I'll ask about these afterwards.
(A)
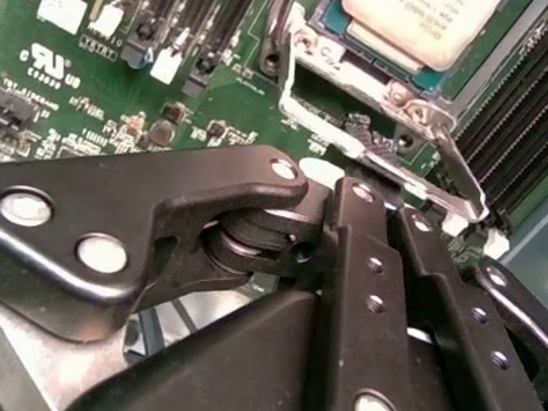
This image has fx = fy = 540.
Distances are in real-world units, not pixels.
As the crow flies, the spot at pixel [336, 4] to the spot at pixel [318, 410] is 5.4 inches.
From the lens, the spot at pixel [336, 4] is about 6.6 inches away.
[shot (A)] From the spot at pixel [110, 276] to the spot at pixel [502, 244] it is 6.5 inches.
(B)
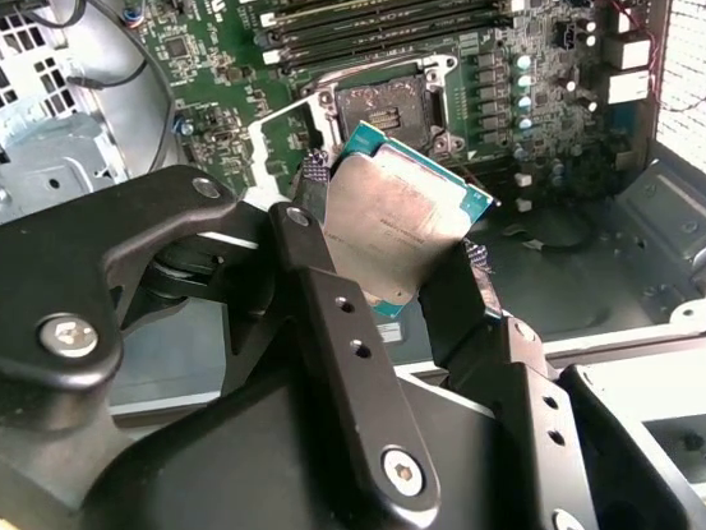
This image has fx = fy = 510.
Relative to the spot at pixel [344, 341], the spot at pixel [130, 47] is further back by 9.8 inches.
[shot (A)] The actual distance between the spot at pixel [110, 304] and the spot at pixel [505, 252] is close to 7.3 inches.
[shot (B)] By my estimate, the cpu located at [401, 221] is 5.5 inches from the camera.
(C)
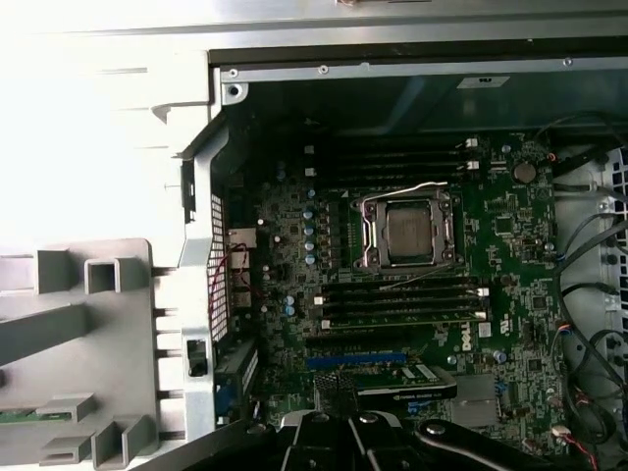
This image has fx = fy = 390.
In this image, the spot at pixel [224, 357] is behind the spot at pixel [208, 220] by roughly 2.3 inches.
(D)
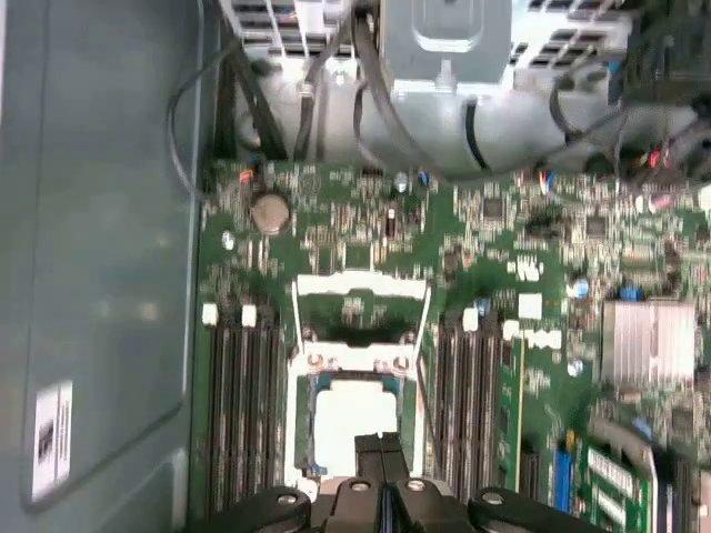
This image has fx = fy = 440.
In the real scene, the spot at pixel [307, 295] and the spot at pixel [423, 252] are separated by 2.7 inches, point to point.
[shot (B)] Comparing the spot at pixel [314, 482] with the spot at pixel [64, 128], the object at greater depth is the spot at pixel [64, 128].
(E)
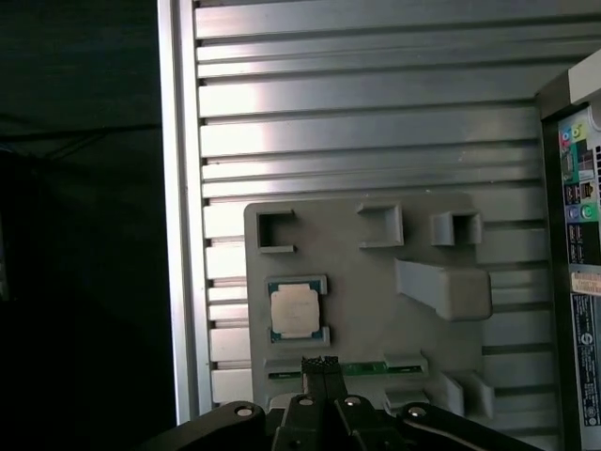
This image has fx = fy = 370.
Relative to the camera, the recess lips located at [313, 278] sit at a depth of 13.5 inches.
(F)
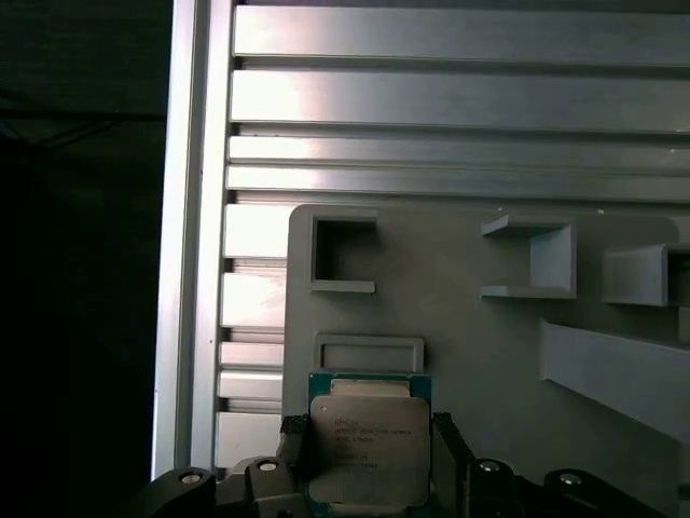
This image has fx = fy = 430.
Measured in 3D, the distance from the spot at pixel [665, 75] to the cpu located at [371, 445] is 10.5 inches.
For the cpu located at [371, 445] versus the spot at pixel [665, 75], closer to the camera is the cpu located at [371, 445].
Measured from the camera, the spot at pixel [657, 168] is 9.6 inches away.
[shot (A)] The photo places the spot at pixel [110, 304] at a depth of 2.7 inches.
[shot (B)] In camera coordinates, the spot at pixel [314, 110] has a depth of 12.8 inches.
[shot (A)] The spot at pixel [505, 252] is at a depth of 8.4 inches.
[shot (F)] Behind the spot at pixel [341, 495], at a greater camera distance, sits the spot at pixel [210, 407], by 3.7 inches.
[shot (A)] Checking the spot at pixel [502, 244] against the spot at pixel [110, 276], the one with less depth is the spot at pixel [110, 276].
